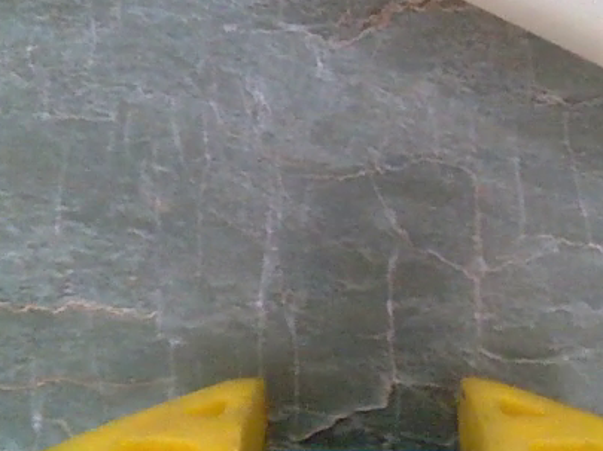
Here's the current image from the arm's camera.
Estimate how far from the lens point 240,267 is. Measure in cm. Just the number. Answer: 10.0
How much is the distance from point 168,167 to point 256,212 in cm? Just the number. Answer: 1.7
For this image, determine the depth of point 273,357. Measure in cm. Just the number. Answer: 10.0
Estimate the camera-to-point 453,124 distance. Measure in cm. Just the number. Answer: 9.5
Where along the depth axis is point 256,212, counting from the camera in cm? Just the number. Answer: 10.0
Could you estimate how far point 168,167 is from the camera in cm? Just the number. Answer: 10.2
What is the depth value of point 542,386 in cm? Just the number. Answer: 9.3
